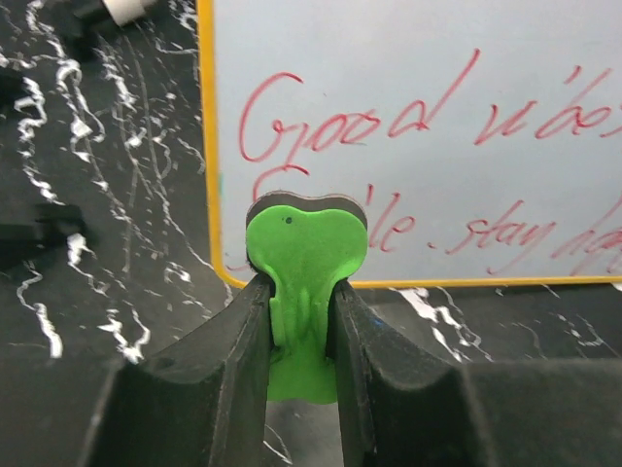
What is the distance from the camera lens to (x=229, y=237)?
23.6cm

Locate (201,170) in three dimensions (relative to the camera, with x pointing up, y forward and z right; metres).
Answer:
(0.050, 0.338, -0.088)

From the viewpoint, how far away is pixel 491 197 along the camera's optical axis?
0.779 feet

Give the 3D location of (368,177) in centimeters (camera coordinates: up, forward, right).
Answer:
(2.9, 21.8, 3.0)

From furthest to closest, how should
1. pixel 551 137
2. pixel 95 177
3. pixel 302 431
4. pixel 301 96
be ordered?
pixel 95 177
pixel 302 431
pixel 551 137
pixel 301 96

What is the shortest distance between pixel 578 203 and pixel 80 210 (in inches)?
12.89

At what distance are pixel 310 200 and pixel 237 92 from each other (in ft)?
0.269

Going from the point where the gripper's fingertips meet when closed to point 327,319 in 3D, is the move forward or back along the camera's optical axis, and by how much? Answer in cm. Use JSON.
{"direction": "back", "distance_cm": 1.9}

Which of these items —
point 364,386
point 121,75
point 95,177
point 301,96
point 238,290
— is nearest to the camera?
point 364,386

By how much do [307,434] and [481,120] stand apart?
203mm

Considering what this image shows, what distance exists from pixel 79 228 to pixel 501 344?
0.312 meters

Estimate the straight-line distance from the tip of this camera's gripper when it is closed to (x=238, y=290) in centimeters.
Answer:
15.4

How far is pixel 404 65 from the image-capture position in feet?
0.590

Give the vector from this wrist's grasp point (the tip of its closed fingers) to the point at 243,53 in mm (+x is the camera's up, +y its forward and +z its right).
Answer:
(92, 20, -24)

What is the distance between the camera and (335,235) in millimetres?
119

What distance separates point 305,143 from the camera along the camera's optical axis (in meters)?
0.201

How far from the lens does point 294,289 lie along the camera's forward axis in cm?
12.6

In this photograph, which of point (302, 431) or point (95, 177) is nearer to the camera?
point (302, 431)

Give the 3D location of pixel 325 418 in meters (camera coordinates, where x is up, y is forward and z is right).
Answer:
(-0.115, 0.260, 0.009)

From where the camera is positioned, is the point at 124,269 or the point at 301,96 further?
the point at 124,269

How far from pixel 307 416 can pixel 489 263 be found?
0.154m

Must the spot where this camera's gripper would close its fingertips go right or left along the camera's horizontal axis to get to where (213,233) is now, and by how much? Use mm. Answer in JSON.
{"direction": "left", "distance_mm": 51}

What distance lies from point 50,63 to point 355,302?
402 mm

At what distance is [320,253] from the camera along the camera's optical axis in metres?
0.121

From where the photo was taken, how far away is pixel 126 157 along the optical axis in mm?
338

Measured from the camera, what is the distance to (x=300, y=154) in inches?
8.06

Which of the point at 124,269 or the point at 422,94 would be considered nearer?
the point at 422,94
